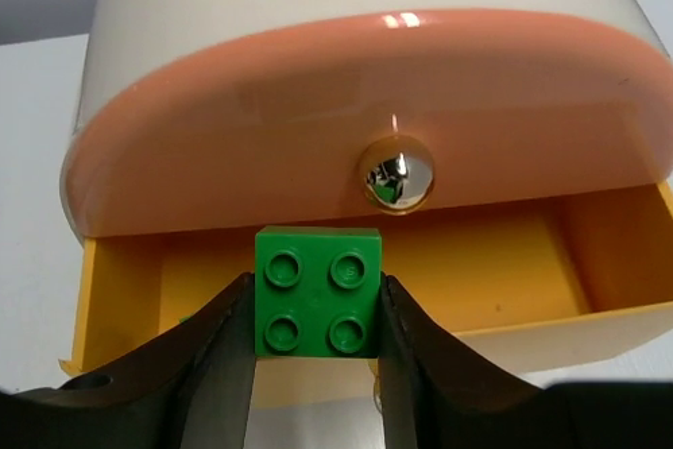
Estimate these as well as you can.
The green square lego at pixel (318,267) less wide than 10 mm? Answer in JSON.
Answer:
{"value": false}
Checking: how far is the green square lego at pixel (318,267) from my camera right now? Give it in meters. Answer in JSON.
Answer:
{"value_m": 0.13}
